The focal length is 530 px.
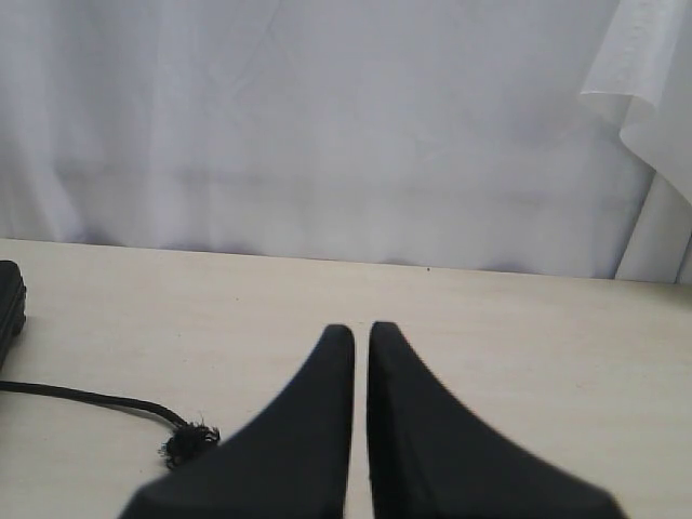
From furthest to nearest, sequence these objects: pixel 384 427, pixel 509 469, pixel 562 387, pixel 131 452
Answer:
pixel 562 387, pixel 131 452, pixel 384 427, pixel 509 469

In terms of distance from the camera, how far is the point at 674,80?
0.60 metres

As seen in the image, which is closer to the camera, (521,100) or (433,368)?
(433,368)

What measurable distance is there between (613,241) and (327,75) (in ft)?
1.44

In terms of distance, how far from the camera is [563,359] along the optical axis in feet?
1.82

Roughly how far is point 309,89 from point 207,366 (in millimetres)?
343

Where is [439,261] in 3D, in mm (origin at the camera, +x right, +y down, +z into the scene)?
(131, 32, 738)

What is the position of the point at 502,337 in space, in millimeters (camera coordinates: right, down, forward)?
(172, 109, 585)

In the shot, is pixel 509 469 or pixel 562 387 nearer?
pixel 509 469

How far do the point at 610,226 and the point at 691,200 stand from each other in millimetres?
98

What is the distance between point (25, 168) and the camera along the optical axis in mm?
695

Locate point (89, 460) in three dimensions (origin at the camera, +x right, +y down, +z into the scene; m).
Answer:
(-0.183, 0.159, 0.384)

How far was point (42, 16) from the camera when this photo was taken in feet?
2.02

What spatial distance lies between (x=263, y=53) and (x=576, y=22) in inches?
14.12

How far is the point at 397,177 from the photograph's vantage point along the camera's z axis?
0.69m

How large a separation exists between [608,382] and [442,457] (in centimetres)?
53.5

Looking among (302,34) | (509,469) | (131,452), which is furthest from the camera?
(302,34)

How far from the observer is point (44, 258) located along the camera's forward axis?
2.223ft

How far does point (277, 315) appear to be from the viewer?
1.944ft

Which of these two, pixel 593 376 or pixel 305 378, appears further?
pixel 593 376

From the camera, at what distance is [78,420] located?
41.9cm

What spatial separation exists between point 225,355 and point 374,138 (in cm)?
32.1

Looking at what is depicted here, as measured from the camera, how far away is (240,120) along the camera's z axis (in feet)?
2.17
